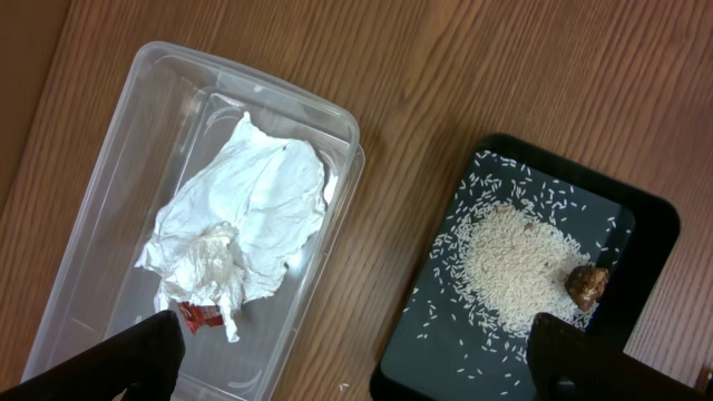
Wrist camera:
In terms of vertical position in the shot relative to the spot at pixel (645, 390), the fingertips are further up.
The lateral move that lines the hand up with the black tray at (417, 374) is 63 millimetres right.
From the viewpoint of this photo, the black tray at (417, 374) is 364 millimetres away.
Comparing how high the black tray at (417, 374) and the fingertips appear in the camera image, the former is lower.
